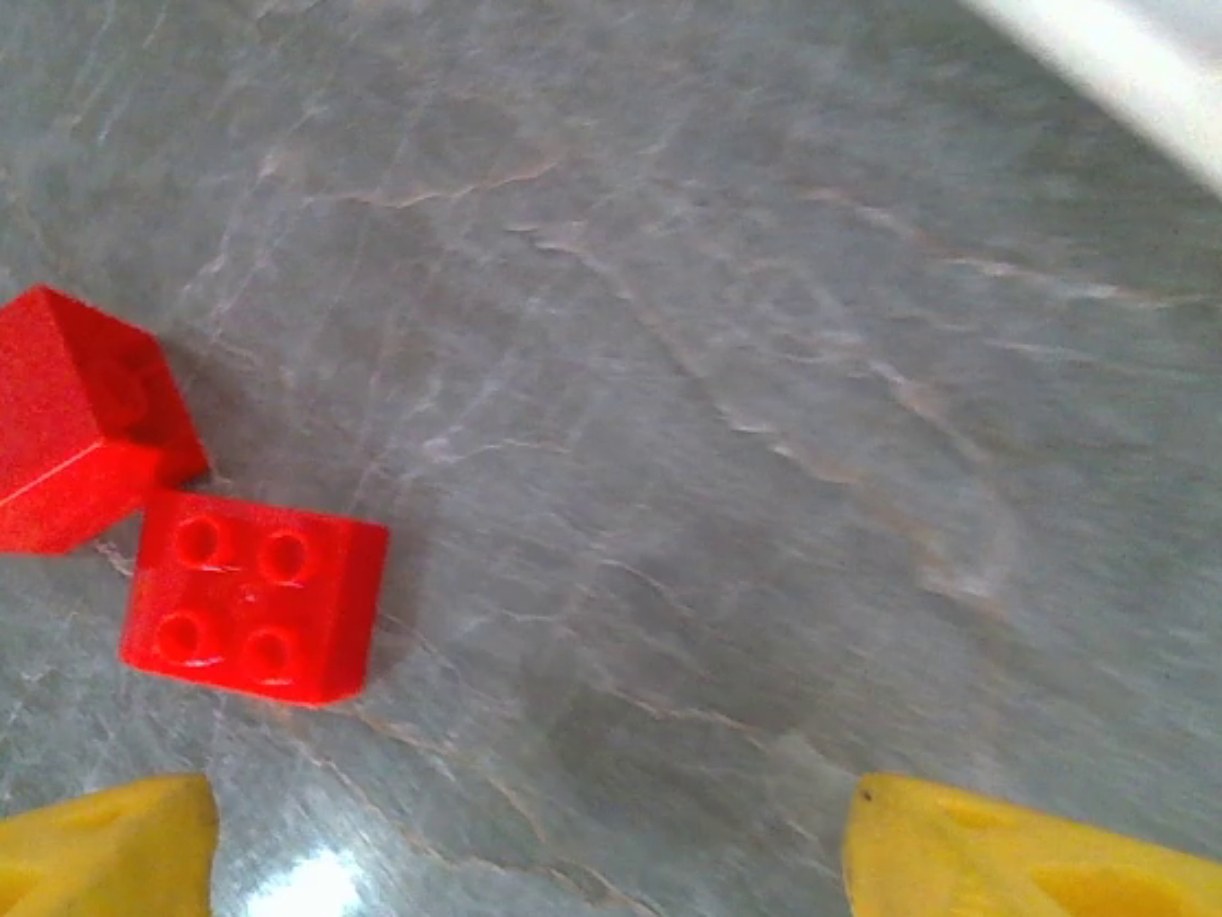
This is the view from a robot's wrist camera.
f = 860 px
Not the length, the width: how wide is the studs-up brick @ (257, 599)? No need to be exact.
43 millimetres.
Camera distance of the tipped brick @ (27, 424)? No need to be exact.
142 millimetres.
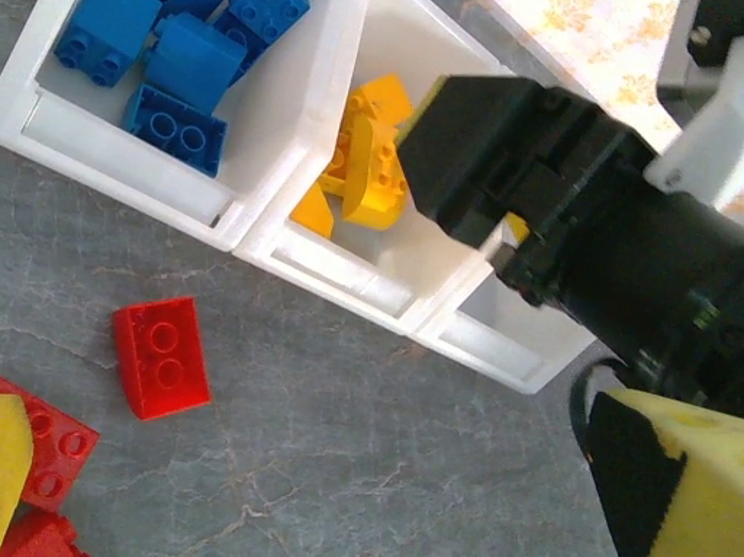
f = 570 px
Not the length, the width: how wide is the single red lego? No need to be exact.
36 millimetres.
Camera distance of the single red lego? No need to be exact.
247 millimetres.
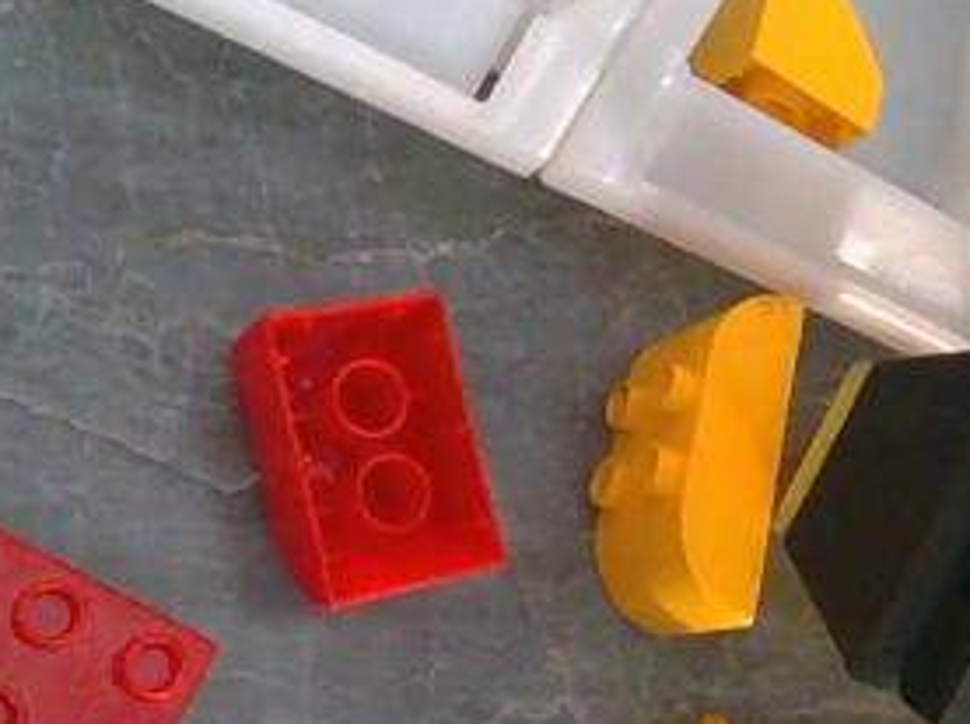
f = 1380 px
Not the length, the width: how wide is one of the loose red bricks? No need to be exact.
35 millimetres.
Camera distance of the loose red bricks? No need to be exact.
225 millimetres.
